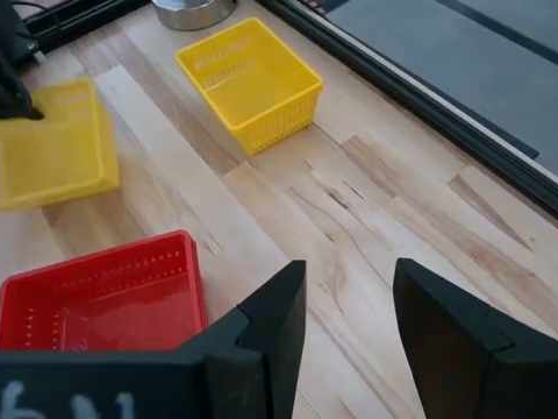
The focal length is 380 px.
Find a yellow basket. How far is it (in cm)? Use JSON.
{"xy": [258, 86], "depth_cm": 48.7}
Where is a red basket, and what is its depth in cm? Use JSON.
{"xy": [114, 300], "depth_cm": 34.9}
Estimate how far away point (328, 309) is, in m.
0.348
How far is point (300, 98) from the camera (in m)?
0.396
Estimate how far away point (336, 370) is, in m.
0.321
